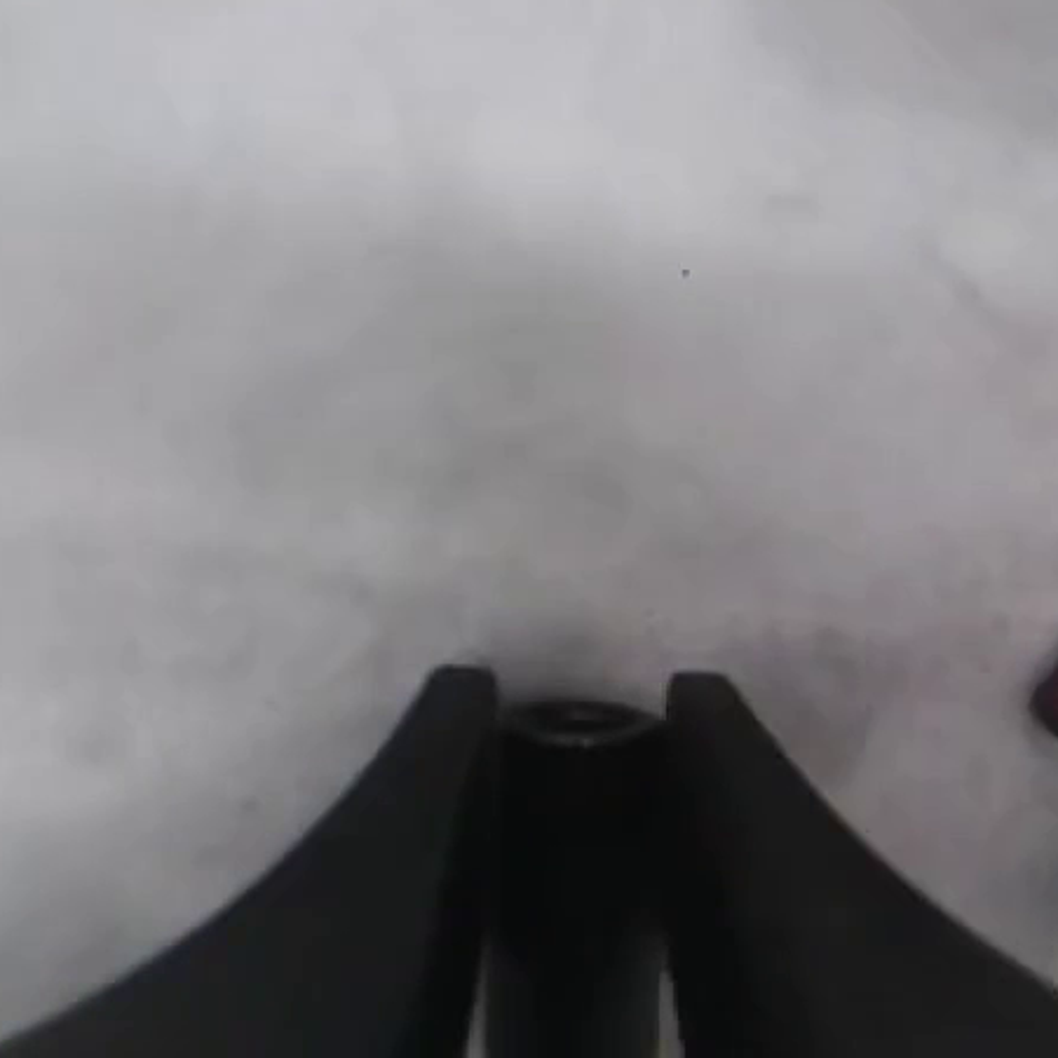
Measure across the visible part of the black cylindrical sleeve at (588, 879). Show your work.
True size: about 1.5 cm
Edge pixels: (498, 877), (663, 882)
Apparent size = sqrt((663 - 498)^2 + (882 - 877)^2) = 165 px
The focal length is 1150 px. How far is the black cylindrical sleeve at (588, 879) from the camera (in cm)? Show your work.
Depth = focal length * true size / apparent size = 1150 * 1.5 / 165 = 10.5 cm
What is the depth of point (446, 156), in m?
0.127
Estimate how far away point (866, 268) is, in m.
0.141
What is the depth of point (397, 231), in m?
0.125
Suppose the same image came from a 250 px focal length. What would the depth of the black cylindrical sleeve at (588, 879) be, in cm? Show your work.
Depth = focal length * true size / apparent size = 250 * 1.5 / 165 = 2.3 cm
